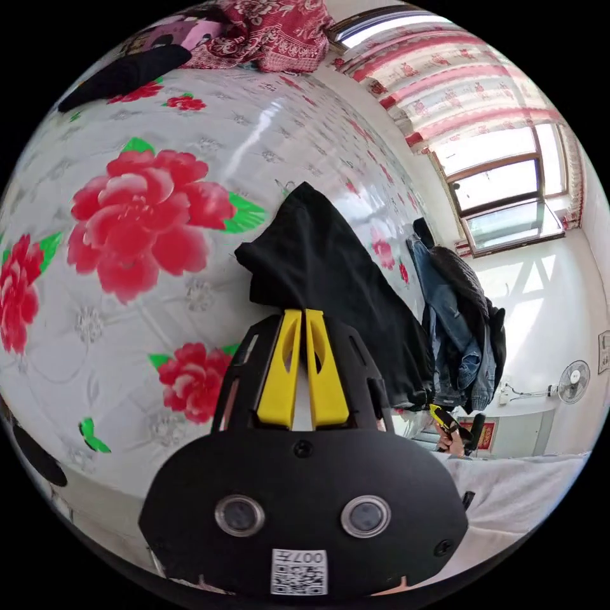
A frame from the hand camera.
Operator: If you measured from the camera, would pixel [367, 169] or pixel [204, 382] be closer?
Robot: pixel [204, 382]
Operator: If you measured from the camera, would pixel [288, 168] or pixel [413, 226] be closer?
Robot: pixel [288, 168]
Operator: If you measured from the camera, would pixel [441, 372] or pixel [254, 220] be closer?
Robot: pixel [254, 220]
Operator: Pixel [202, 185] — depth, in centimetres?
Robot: 16.2
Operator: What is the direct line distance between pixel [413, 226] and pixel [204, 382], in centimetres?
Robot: 119.8
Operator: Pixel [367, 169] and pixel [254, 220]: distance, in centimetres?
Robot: 69.6
